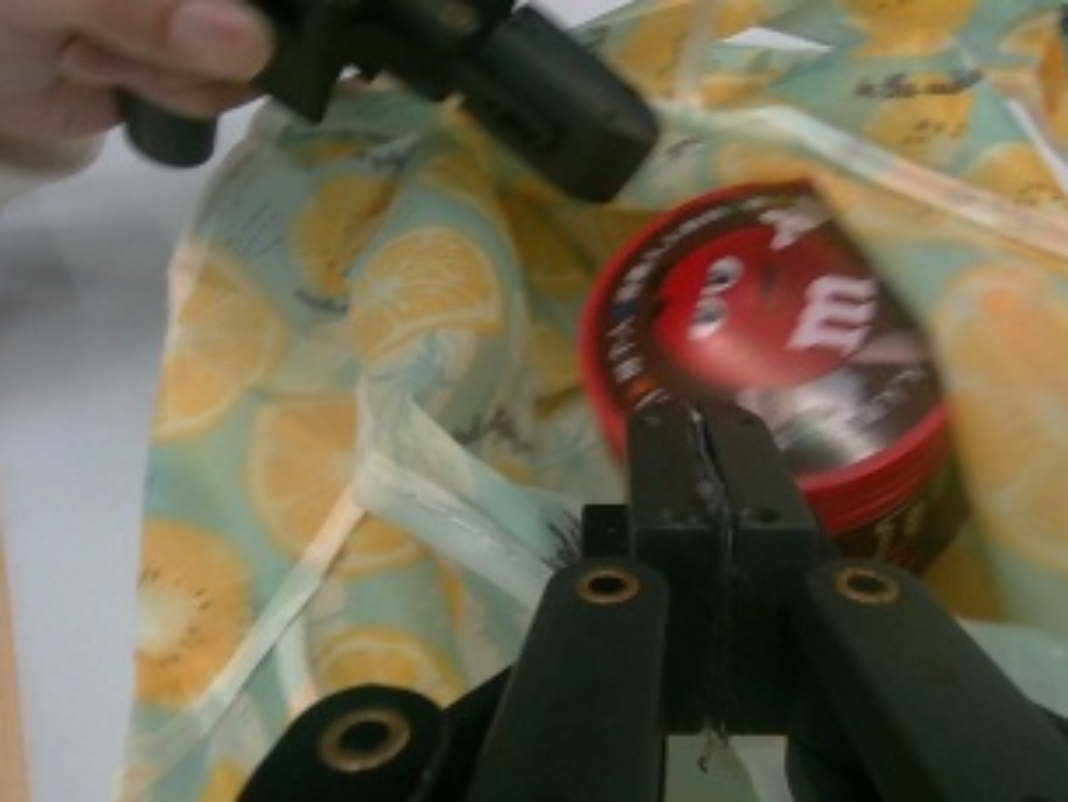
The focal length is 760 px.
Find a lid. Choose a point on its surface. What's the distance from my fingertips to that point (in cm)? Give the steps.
Where the fingertips would meet: at (685, 464), depth ≈ 11.2 cm
Lid: at (761, 334), depth ≈ 11.9 cm
Ahead = object depth - fingertip depth = 11.9 - 11.2 = 0.7 cm
Right of the fingertips ≈ 1.2 cm
Down from the fingertips ≈ -2.0 cm
Total distance = sqrt(ahead^2 + right^2 + down^2) = sqrt(0.7^2 + 1.2^2 + (-2.0)^2) = 2.4 cm
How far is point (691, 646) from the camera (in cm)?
7.6
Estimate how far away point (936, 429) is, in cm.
10.9
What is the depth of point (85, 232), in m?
0.31
